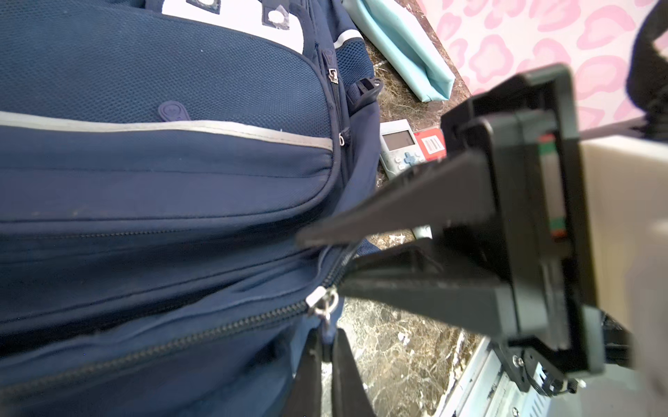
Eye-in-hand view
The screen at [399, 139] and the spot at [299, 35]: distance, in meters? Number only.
0.194

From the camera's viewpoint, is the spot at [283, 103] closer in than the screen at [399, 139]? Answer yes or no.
Yes.

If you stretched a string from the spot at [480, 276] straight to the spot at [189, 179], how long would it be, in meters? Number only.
0.129

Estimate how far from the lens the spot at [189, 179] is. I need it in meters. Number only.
0.115

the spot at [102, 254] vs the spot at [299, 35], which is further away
spot at [299, 35]

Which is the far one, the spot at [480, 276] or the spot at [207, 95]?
spot at [207, 95]

